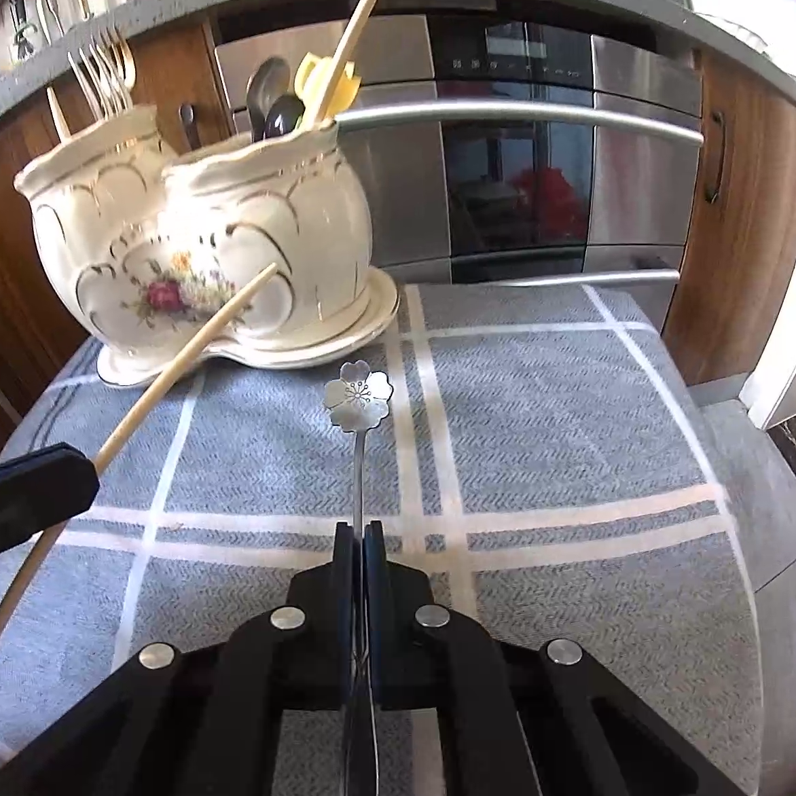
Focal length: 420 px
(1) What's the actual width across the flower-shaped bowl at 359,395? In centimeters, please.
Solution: Around 2.4 cm
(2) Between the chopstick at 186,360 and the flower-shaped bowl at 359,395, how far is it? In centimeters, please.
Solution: Around 6.2 cm
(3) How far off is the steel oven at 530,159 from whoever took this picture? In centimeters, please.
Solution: Around 35.7 cm
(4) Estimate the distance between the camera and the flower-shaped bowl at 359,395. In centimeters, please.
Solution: Around 15.1 cm
